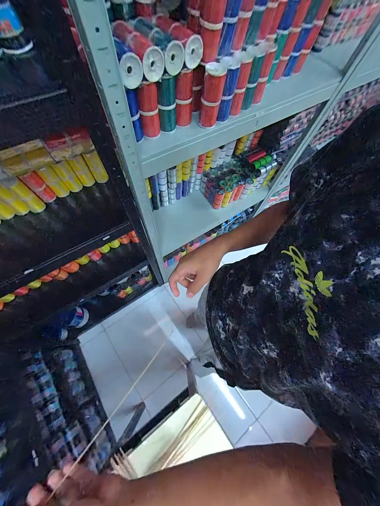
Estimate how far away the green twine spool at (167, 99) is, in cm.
39.6
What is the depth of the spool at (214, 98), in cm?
40.5
